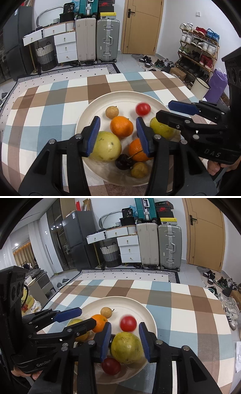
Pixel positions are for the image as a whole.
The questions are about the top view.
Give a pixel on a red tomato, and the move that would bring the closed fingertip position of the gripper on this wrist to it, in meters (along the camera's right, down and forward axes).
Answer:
(143, 109), offset (0.061, 0.000, 0.084)

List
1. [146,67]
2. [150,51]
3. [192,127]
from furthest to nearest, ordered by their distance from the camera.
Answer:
[150,51] > [146,67] > [192,127]

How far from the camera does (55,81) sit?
121.5cm

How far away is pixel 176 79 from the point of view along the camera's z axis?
44.1 centimetres

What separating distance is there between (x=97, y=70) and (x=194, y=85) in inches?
62.96

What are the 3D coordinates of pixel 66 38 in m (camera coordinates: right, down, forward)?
(-0.872, -0.956, 1.194)

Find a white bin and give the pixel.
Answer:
[199,88]

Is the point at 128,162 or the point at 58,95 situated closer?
the point at 128,162

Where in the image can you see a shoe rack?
[199,49]

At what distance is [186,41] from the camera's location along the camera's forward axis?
3.655ft

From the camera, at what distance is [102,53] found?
156.9cm

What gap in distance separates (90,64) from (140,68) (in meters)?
0.958

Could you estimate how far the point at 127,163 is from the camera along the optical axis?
0.425 ft

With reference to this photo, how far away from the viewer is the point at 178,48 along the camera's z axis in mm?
1658

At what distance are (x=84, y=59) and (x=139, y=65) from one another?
3.553ft

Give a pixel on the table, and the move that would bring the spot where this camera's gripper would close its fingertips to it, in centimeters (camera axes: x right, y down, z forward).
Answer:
[45, 105], offset (-24.0, 0.2, 10.6)

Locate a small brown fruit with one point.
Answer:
[112, 112]

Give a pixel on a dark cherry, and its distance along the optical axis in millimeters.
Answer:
(123, 162), 131 millimeters

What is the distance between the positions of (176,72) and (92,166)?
1734 millimetres

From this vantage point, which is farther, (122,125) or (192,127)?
(122,125)

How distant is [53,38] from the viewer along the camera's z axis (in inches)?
47.84

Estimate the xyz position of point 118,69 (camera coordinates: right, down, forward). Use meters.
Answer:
(0.019, -0.453, 1.594)

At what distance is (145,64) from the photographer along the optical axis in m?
1.787
